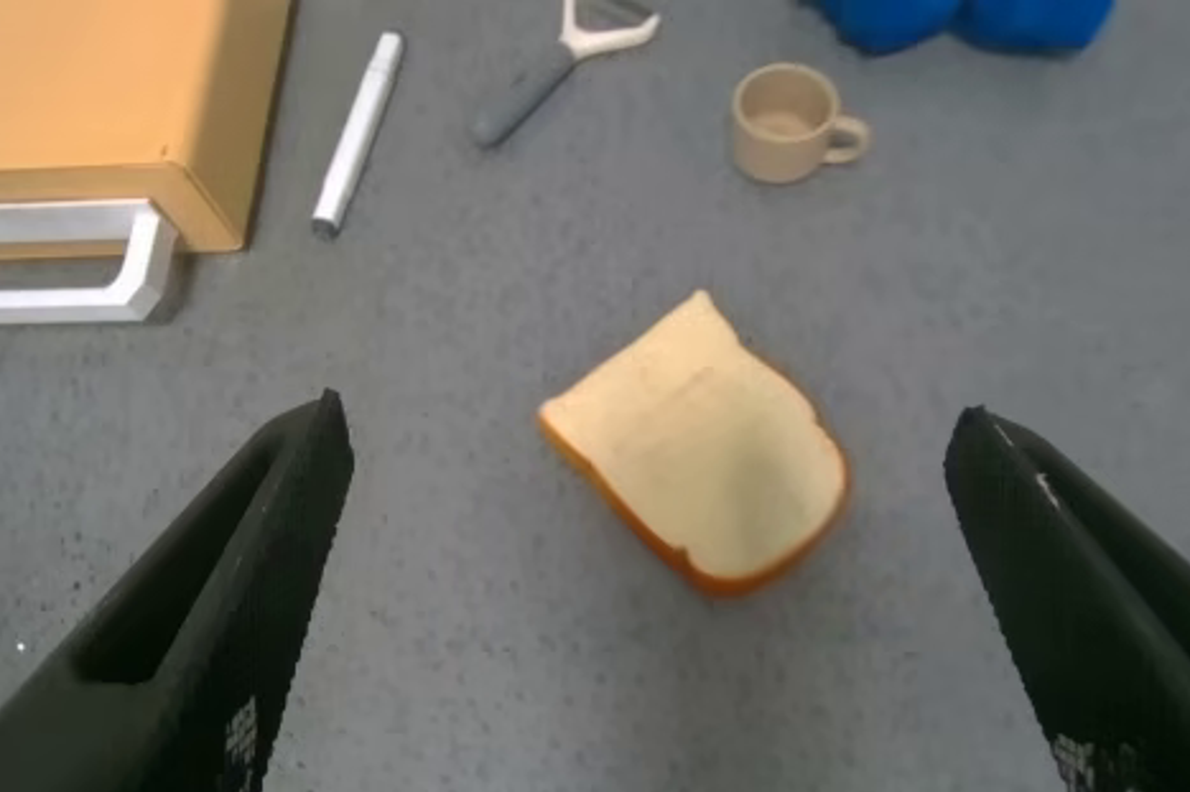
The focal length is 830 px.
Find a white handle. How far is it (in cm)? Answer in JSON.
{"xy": [67, 220], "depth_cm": 43.6}
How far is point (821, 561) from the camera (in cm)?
38.8
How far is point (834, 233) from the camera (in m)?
0.452
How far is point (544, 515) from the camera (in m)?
0.406
